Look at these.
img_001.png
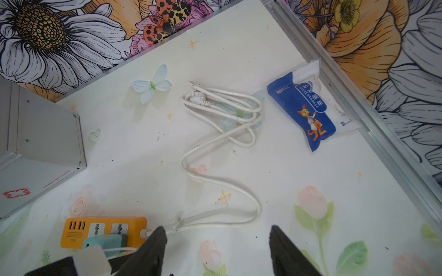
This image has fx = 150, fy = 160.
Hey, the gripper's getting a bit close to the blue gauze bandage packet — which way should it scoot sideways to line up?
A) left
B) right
B)
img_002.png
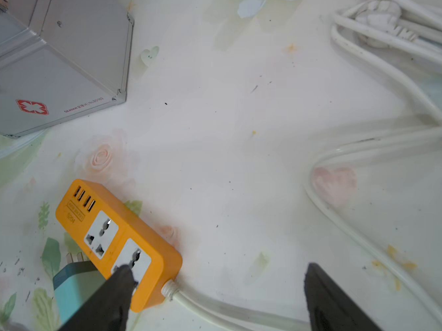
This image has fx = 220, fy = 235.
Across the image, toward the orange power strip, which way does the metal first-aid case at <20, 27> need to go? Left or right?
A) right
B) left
A)
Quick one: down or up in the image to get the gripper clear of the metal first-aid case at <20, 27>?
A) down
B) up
A)
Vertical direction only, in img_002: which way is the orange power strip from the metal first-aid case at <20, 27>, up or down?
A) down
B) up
A)
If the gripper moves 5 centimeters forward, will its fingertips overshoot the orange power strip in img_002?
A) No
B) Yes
A)
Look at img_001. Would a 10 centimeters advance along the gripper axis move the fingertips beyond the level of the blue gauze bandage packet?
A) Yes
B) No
B)
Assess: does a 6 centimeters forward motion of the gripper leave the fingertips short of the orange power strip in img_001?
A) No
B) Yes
B)
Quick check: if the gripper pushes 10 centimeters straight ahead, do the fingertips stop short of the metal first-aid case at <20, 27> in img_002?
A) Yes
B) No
A)
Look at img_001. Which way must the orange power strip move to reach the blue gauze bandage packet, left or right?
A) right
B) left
A)
